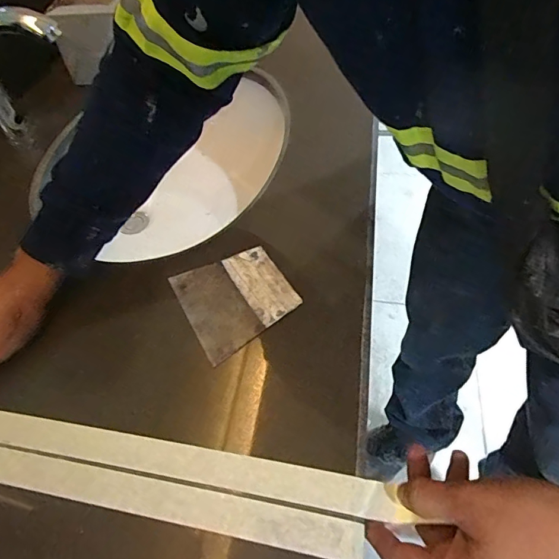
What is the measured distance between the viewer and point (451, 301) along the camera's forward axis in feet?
2.040

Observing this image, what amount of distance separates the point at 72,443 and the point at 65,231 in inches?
7.33

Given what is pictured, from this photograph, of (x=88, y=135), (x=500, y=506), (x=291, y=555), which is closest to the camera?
(x=500, y=506)

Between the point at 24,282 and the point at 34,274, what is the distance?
12mm

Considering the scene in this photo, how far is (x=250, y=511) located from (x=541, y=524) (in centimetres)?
17.5

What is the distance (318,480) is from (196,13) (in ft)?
1.164

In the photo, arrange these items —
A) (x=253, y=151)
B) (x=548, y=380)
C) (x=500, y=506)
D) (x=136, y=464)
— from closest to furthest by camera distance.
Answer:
(x=500, y=506) < (x=136, y=464) < (x=548, y=380) < (x=253, y=151)

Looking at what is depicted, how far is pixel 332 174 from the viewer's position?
0.518 m

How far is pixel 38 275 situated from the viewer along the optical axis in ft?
1.264

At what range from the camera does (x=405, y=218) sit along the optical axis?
67.1 centimetres

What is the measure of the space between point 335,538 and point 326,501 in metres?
0.022

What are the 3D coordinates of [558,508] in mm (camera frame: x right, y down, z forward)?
(145, 119, 242)

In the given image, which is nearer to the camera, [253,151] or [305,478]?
[305,478]

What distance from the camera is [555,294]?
0.289 meters

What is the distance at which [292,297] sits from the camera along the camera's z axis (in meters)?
0.411

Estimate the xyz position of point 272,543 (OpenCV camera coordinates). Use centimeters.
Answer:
(-0.5, 17.5, 29.7)

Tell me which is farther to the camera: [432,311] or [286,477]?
[432,311]

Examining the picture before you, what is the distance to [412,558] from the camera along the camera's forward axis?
0.942ft

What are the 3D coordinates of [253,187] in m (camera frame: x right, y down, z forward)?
(-0.044, -0.156, 0.720)

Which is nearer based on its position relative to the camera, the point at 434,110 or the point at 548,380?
the point at 434,110

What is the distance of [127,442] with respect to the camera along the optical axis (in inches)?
13.48

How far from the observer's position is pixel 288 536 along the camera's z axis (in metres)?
0.299

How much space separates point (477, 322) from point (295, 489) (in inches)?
18.64
